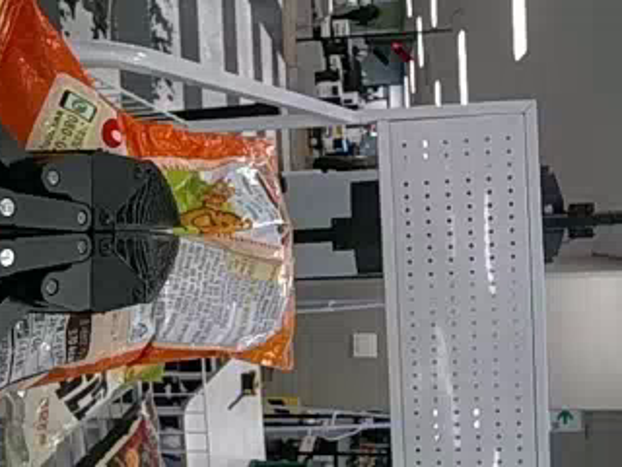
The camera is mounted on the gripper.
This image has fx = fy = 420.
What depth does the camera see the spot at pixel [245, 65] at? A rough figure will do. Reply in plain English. The range from the camera to the spot at pixel [245, 65] is 4.2 m.
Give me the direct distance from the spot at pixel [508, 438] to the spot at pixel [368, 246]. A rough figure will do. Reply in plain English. The spot at pixel [508, 438] and the spot at pixel [368, 246] are 1.0 m apart.
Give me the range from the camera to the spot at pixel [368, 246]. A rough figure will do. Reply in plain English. The spot at pixel [368, 246] appears at a camera distance of 1.4 m.
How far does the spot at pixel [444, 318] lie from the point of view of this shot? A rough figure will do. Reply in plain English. The range from the camera to the spot at pixel [444, 318] is 0.5 m.
